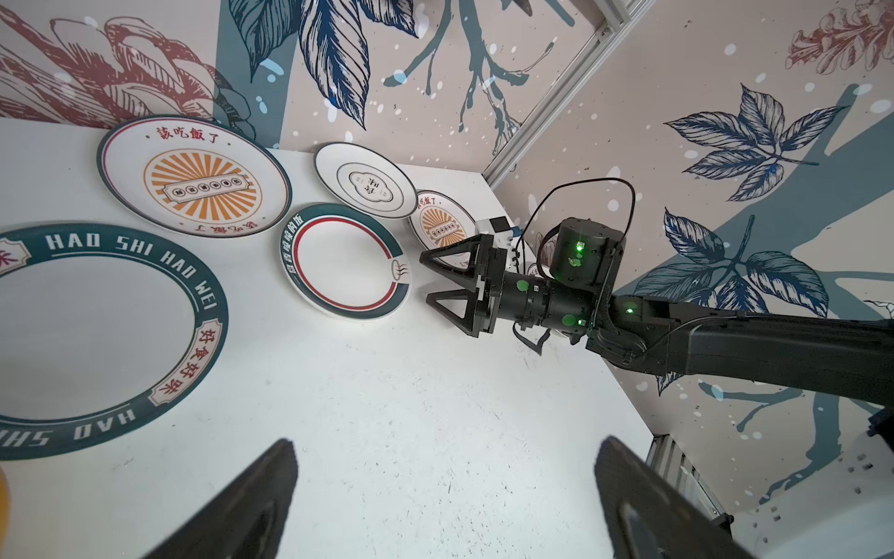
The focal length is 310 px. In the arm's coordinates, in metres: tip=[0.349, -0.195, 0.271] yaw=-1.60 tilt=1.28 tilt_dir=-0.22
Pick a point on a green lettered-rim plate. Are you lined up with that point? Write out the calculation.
Green lettered-rim plate: pixel (97, 333)
Where the gripper would land if lowered straight down: (267, 543)
Gap right in the picture ≈ -0.172 m
Gap up in the picture ≈ 0.115 m
Picture right, in the arm's axes = (cos(yaw), sin(yaw)) = (cos(-1.60), sin(-1.60)) = (-0.029, -1.000)
Picture up, in the arm's axes = (-sin(yaw), cos(yaw)) = (1.000, -0.029)
Move = gap right × picture right + gap up × picture up = -0.172 × (-0.029, -1.000) + 0.115 × (1.000, -0.029) = (0.120, 0.169) m
Target = tip + move = (0.349, -0.195) + (0.120, 0.169) = (0.469, -0.026) m
Distance to move = √(0.120² + 0.169²) = 0.207 m
Lined up (within 0.02 m)? 0.207 ≥ 0.02, so no
